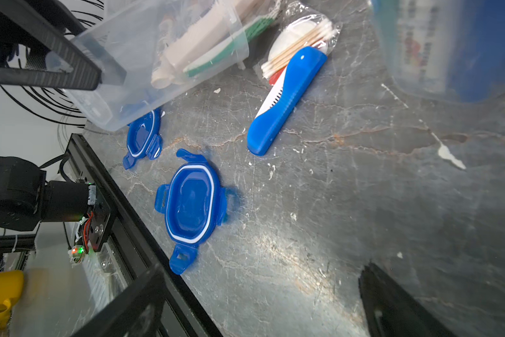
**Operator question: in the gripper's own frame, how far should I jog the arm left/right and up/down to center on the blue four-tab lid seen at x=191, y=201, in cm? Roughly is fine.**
8 centimetres left / 7 centimetres down.

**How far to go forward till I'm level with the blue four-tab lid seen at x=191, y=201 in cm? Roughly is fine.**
13 centimetres.

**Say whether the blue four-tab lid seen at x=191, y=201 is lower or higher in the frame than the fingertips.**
Higher.

